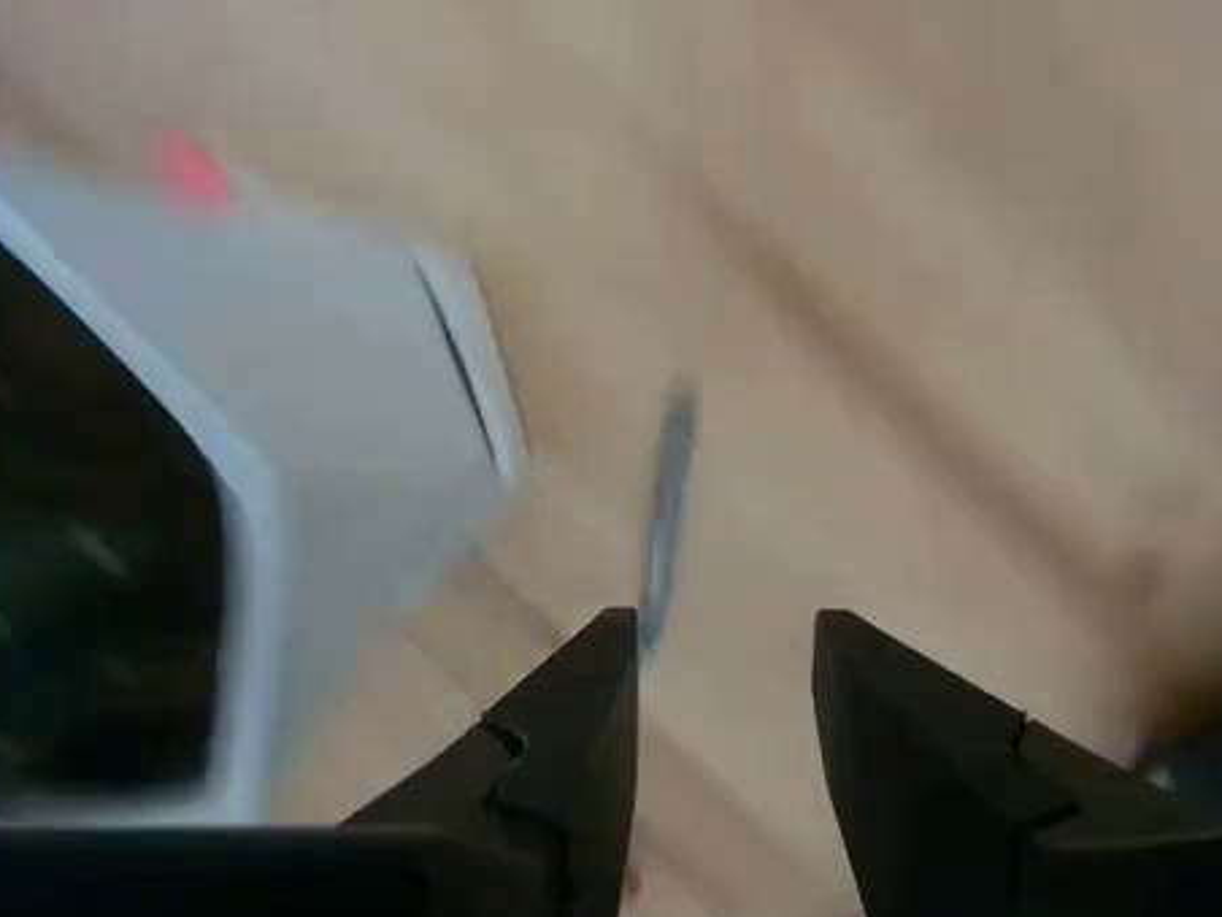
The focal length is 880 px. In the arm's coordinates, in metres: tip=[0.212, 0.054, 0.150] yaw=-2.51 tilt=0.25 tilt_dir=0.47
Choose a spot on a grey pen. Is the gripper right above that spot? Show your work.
Grey pen: pixel (679, 396)
Where the gripper would land: (820, 390)
Gap right in the picture: about -0.041 m
Gap up in the picture: about -0.003 m
Picture right, in the arm's axes = (cos(yaw), sin(yaw)) = (cos(-2.51), sin(-2.51)) = (-0.807, -0.590)
Picture up, in the arm's axes = (-sin(yaw), cos(yaw)) = (0.590, -0.807)
Move = gap right * picture right + gap up * picture up = -0.041 * (-0.807, -0.590) + (-0.003) * (0.590, -0.807) = (0.031, 0.027) m
Target = tip + move = (0.212, 0.054) + (0.031, 0.027) = (0.243, 0.081) m
Length of the move = sqrt(0.031^2 + 0.027^2) = 0.041 m
Lined up (within 0.02 m)? 0.041 >= 0.02, so no
